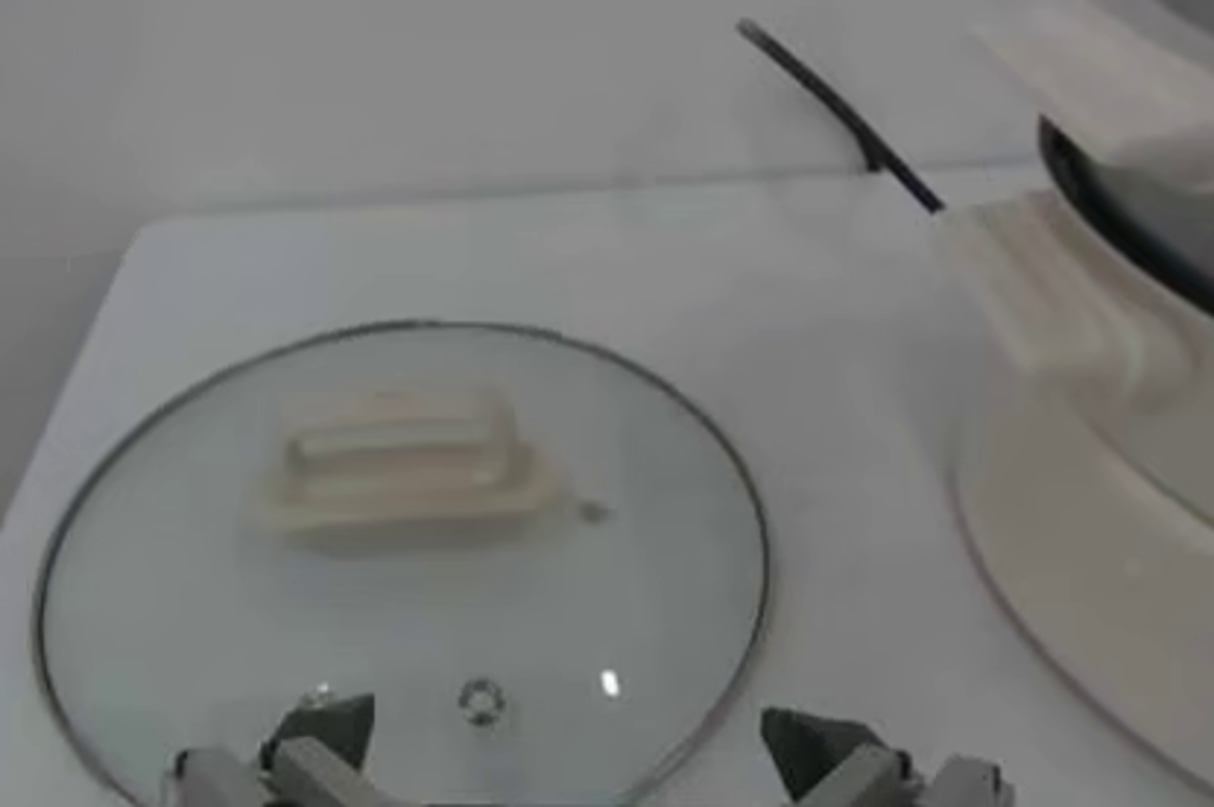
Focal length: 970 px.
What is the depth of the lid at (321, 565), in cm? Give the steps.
Actual size ≈ 27.9 cm
Edge pixels: (46, 571), (768, 557)
Size in pixels = sqrt((768 - 46)^2 + (571 - 557)^2) = 722 px
Distance = focal length * actual size / size in pixels = 970 * 27.9 / 722 = 37.5 cm
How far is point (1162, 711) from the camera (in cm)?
29.3
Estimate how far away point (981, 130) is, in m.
0.589
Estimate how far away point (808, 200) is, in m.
0.581
